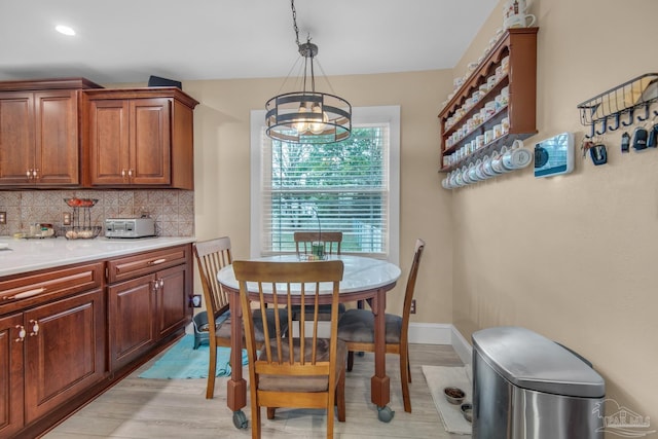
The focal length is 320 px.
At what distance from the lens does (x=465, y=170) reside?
2.27m

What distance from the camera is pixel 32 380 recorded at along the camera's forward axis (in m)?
1.59

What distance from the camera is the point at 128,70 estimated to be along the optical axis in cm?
285

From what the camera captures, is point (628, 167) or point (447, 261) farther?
point (447, 261)

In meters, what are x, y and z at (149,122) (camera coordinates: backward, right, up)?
(-2.75, -1.55, 0.83)

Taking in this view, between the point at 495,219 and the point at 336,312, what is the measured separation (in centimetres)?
126

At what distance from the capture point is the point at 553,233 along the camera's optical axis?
141 cm

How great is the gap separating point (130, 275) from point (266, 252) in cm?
113

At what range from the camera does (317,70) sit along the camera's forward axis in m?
2.85

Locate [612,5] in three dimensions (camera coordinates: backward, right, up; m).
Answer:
(-1.08, 0.96, 0.72)

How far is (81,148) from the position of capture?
2719 millimetres

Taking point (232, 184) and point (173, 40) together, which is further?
point (232, 184)

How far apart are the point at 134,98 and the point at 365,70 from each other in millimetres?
2021

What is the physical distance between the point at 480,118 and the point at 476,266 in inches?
41.0

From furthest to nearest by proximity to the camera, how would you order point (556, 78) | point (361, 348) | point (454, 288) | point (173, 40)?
point (454, 288)
point (173, 40)
point (361, 348)
point (556, 78)

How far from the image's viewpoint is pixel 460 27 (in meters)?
2.21

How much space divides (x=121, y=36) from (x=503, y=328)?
302cm

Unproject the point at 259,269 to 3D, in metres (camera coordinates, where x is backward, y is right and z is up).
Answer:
(-1.31, -0.28, -0.21)

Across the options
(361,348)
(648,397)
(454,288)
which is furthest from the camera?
(454,288)

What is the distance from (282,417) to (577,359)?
1.48m

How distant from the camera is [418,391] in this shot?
2076 mm

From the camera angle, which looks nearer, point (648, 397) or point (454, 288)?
point (648, 397)

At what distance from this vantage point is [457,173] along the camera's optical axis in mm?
2449
